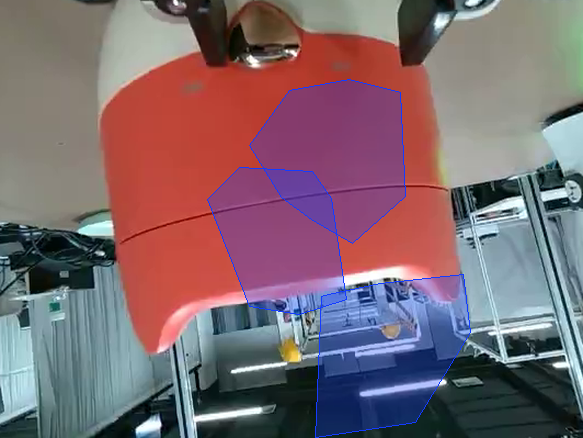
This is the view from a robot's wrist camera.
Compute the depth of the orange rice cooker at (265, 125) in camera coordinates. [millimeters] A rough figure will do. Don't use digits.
one hundred fifty-one millimetres
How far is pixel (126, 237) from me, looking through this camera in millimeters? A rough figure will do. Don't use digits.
one hundred seventy millimetres
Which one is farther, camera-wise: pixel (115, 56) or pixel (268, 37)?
pixel (115, 56)
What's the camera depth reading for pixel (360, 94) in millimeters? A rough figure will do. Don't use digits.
one hundred sixty millimetres
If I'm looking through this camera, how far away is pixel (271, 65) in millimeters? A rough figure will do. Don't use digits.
one hundred fifty-five millimetres
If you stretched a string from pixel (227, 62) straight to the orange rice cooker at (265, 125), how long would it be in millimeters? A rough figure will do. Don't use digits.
thirty millimetres
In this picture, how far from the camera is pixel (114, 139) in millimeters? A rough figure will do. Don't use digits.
one hundred seventy-seven millimetres
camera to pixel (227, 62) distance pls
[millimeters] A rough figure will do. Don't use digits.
one hundred fifty-seven millimetres
